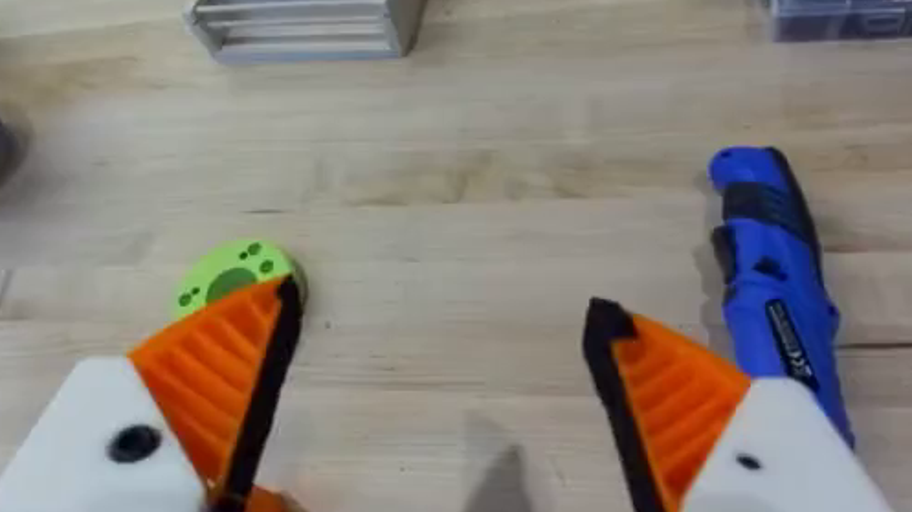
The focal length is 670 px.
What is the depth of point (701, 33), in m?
0.492
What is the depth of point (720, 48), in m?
0.483
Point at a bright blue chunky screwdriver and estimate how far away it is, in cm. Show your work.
Pixel: (777, 278)
Edges: (724, 310), (826, 290)
Size in the image = √((826 - 724)² + (310 - 290)²) = 104 px
Actual size ≈ 5.2 cm
Distance = focal length × actual size / size in the image = 670 × 5.2 / 104 = 33.5 cm
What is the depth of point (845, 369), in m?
0.361
